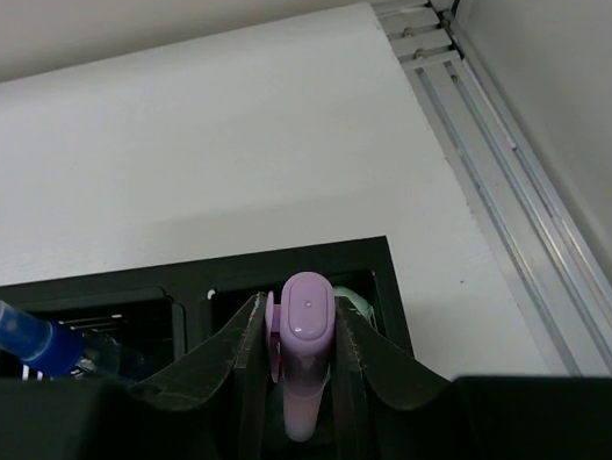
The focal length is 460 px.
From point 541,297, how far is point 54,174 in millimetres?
403

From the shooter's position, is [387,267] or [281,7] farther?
[281,7]

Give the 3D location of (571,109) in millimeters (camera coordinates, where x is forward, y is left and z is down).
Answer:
(386, -222, -100)

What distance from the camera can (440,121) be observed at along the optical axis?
16.57 inches

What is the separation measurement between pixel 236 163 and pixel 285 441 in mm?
241

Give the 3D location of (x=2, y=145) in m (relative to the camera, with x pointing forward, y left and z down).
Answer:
(0.381, 0.256, -0.071)

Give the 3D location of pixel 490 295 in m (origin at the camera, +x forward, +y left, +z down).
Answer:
(0.338, -0.136, 0.049)

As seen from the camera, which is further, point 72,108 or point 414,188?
point 72,108

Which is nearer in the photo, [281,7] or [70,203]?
[70,203]

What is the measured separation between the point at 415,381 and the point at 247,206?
0.973 feet

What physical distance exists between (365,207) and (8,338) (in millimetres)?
256

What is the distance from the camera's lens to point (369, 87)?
41.1 centimetres

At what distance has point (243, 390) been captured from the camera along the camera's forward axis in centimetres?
8.8

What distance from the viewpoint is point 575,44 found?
1.194ft

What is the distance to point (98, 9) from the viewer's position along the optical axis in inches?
14.98

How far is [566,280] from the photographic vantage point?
1.210 feet

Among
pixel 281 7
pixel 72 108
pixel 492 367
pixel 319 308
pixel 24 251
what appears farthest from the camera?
pixel 281 7

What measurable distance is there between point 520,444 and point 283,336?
0.305ft

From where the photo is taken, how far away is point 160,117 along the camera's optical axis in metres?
0.394

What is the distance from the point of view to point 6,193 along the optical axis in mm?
363

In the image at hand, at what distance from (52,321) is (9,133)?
0.859ft

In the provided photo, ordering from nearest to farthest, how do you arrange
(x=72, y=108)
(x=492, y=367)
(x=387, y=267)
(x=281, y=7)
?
(x=387, y=267) < (x=492, y=367) < (x=72, y=108) < (x=281, y=7)

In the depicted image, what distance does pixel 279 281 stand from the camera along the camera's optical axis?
20.7 centimetres
